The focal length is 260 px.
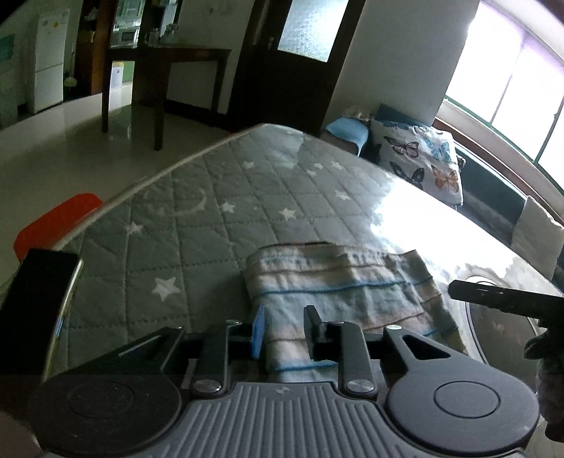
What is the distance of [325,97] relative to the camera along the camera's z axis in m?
1.828

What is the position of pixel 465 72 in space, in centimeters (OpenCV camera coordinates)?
(170.5, -165.3, 164.8)

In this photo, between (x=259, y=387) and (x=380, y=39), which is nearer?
(x=259, y=387)

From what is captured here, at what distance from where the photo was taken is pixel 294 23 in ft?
5.666

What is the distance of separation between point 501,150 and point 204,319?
2.834m

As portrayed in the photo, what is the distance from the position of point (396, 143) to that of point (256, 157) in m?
1.243

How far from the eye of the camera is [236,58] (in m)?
1.812

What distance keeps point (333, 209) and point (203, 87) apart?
2332 millimetres

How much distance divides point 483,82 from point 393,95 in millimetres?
1210

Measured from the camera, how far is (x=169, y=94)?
86.36 inches

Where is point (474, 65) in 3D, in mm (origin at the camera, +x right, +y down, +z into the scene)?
(1785, -1722, 1557)

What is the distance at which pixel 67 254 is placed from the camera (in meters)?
0.184

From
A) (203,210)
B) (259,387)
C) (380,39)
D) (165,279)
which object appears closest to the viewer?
(259,387)

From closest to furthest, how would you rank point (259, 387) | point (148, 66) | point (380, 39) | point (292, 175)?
1. point (259, 387)
2. point (292, 175)
3. point (380, 39)
4. point (148, 66)

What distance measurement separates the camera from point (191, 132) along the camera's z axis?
2.065 m

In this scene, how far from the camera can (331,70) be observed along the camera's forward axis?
1.669 m

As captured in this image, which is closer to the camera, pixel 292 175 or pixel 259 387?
pixel 259 387

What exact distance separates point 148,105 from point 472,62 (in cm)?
341.2

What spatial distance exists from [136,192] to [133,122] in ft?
7.947

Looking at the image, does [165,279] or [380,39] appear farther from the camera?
[380,39]

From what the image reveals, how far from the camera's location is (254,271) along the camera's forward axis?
0.223m

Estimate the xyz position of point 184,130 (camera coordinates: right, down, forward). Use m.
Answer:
(-0.902, -1.021, 2.050)

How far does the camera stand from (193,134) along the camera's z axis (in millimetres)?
2039
